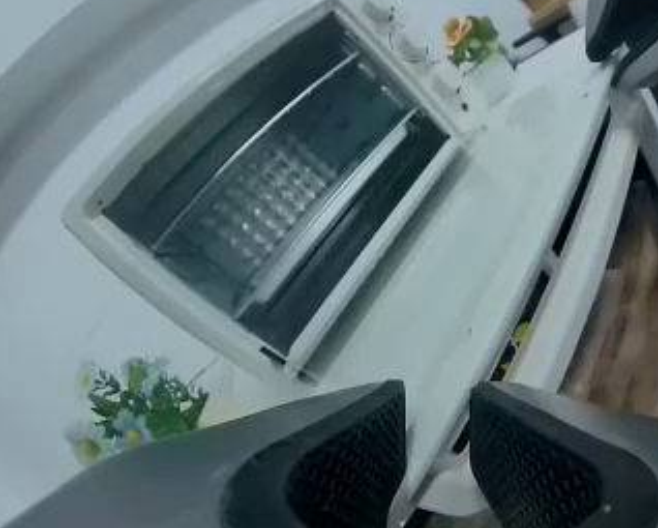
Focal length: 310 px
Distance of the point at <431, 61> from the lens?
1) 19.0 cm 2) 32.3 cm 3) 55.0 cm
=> 2
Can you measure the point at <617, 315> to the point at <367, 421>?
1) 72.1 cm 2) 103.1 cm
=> 2
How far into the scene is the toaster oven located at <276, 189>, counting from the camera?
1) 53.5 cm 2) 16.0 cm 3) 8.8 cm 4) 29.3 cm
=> 1
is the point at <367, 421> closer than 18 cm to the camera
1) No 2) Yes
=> 2
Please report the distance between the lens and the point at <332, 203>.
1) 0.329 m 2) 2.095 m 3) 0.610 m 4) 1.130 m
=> 1
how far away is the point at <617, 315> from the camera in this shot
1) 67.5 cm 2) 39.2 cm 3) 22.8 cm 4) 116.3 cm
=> 1
